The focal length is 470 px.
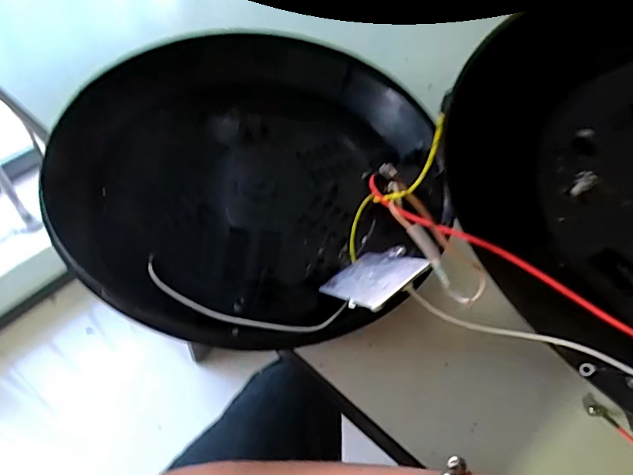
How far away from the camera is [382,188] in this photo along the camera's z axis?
315 millimetres

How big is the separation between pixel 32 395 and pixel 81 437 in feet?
0.947

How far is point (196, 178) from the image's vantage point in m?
0.334

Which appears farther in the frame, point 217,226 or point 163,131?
point 163,131

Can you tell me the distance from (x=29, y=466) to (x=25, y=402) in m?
0.257

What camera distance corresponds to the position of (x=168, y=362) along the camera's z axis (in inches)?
64.79

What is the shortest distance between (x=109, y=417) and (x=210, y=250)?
1493 millimetres

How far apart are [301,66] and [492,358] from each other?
10.33 inches

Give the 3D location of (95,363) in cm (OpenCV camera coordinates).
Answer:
(-67.6, 38.6, 143.1)

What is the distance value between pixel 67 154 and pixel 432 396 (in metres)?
0.262

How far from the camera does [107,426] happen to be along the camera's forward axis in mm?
1537

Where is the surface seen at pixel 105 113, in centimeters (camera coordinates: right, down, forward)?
(-14.3, -8.4, 31.7)

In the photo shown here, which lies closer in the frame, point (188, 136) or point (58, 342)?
point (188, 136)

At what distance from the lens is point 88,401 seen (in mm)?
1452

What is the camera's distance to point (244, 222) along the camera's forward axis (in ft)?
1.039

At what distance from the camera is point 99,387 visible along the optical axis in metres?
1.472

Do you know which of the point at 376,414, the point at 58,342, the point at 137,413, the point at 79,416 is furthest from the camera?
the point at 137,413

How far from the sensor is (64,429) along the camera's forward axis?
142.7cm

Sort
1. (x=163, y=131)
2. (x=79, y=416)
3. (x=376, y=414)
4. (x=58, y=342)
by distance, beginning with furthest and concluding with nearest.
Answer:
1. (x=79, y=416)
2. (x=58, y=342)
3. (x=163, y=131)
4. (x=376, y=414)

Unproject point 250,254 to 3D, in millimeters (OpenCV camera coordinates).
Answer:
(-43, 11, 303)

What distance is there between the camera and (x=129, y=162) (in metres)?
0.320

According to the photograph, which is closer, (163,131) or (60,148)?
(60,148)

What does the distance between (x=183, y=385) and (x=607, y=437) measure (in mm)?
1651
